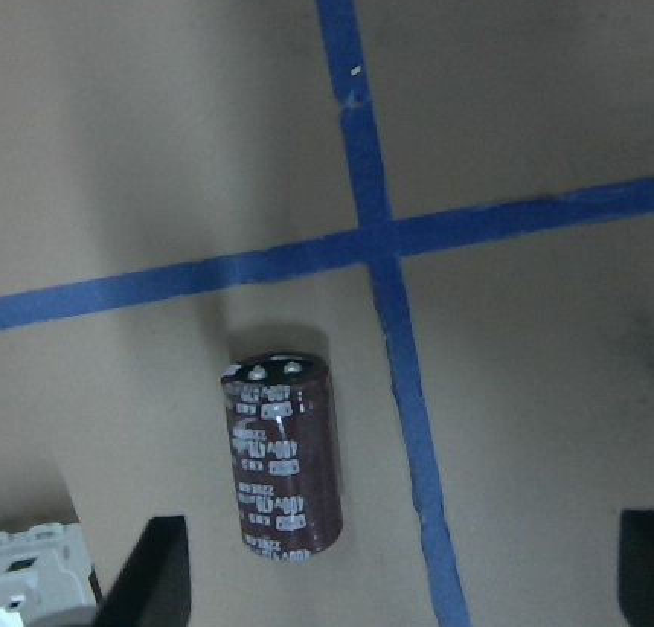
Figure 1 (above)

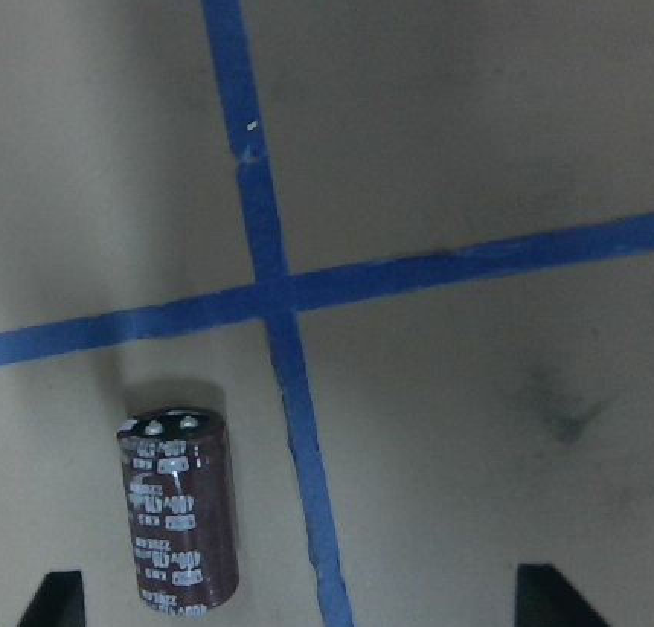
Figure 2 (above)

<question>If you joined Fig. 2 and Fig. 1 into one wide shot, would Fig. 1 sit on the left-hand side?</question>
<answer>Yes.</answer>
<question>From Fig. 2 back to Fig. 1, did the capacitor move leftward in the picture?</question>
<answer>No.</answer>
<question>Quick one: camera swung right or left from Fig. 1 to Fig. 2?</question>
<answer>Right.</answer>
